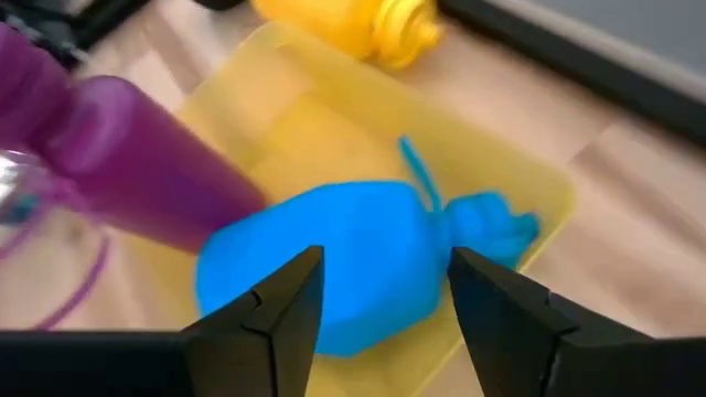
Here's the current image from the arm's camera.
**Question:** The yellow bottle at (383, 31) relative to the end effector axis, up/down, as seen from the wrist camera in millimeters? Answer in JSON. Positive means up.
**Answer:** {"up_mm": 79}

**Question:** Going 89 mm along the direction the fingers point: short of the blue bottle at (386, 238) still? Answer in JSON.
**Answer:** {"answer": false}

**Question:** From the fingertips, how far forward (along the gripper axis) is the yellow bottle at (383, 31) in millimeters? Answer in JSON.
**Answer:** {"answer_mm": 197}

**Question:** For alignment with the purple bottle at (160, 186), is a left correction of the hand required? Answer in JSON.
**Answer:** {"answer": true}

**Question:** distance camera the purple bottle at (160, 186)
Use millimeters. Answer in JSON.
**Answer:** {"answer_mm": 192}

